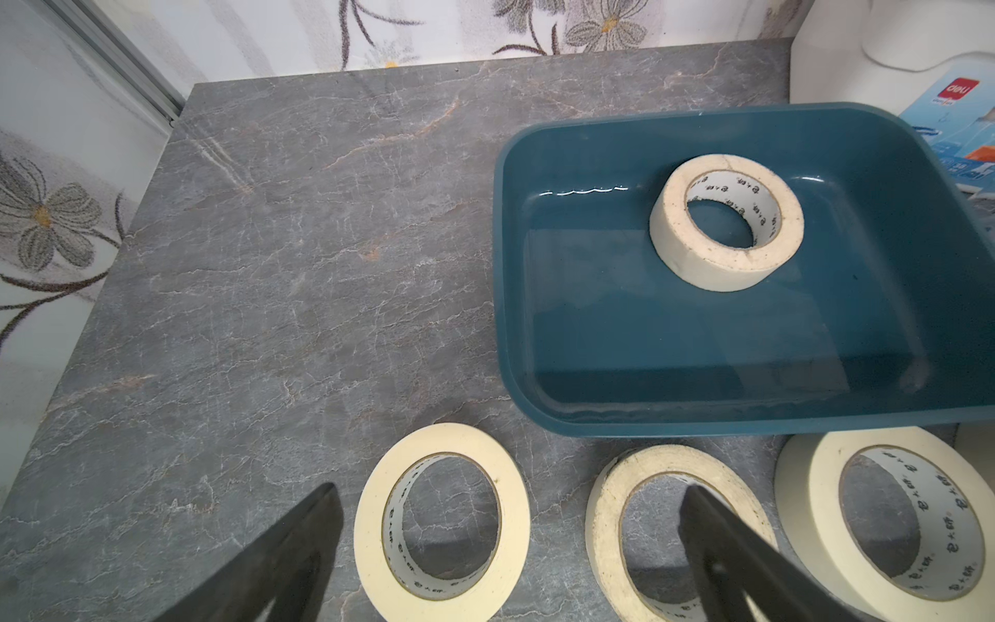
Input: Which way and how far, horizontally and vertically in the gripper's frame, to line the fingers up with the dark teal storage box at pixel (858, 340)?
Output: Right: 291mm, down: 64mm
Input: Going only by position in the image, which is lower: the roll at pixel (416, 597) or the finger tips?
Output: The roll at pixel (416, 597)
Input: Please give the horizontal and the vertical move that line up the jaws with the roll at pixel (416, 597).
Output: Left: 55mm, down: 156mm
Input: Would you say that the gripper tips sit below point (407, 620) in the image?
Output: No
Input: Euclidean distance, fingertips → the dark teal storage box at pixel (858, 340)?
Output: 350mm
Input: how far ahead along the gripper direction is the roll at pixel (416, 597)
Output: 52mm
